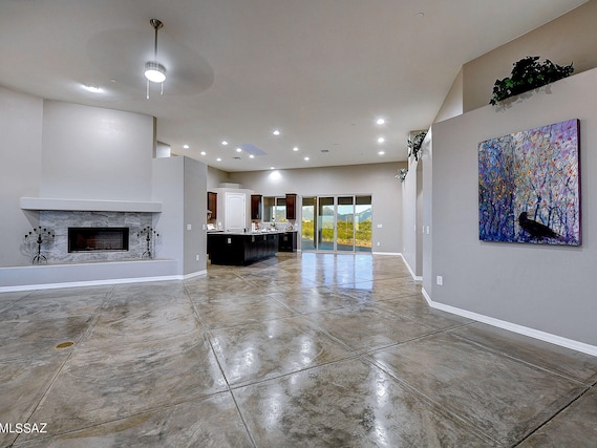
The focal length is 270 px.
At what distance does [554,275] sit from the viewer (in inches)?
119

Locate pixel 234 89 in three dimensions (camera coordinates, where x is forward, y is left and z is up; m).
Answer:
(4.94, 1.17, 2.44)

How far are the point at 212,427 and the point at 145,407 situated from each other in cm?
54

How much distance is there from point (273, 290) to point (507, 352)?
3517 mm

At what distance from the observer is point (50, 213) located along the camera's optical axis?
5379mm

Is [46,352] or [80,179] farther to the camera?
[80,179]

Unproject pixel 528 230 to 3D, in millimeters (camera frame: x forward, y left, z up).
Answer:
(3166, -2611, -71)

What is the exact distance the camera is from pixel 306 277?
6444mm

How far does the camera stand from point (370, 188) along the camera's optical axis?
11114 millimetres

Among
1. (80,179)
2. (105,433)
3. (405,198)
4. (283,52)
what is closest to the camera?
(105,433)

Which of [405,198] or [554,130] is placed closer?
[554,130]

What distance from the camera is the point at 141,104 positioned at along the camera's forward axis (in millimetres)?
5557

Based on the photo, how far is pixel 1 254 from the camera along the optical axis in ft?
15.6

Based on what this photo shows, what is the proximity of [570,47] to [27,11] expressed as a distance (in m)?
6.20

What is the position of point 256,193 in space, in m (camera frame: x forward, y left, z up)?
(12.39, 1.92, 1.39)

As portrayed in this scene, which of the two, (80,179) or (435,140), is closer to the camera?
(435,140)

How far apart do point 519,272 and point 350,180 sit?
8.44 meters

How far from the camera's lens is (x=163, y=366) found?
2.41 meters

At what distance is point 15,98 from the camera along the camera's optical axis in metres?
4.86

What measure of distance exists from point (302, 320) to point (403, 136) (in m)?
6.24

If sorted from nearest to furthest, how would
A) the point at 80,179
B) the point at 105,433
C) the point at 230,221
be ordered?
1. the point at 105,433
2. the point at 80,179
3. the point at 230,221

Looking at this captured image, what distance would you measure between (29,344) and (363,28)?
16.9 feet

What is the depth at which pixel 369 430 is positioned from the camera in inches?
66.7
